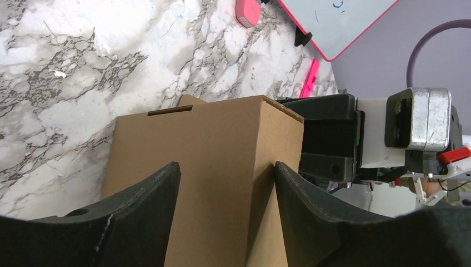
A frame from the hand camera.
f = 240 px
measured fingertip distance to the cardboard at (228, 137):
1.9 cm
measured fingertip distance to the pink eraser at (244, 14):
32.5 cm
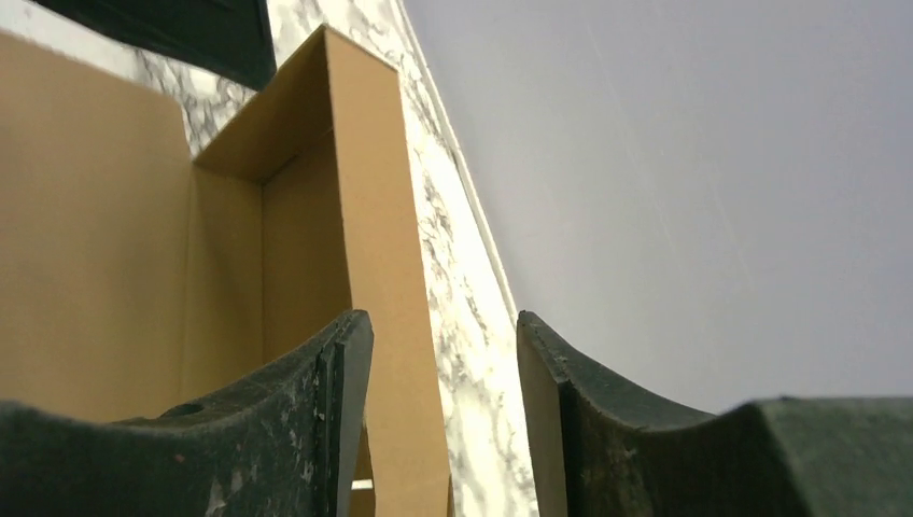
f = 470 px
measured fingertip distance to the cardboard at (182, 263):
28.2 cm
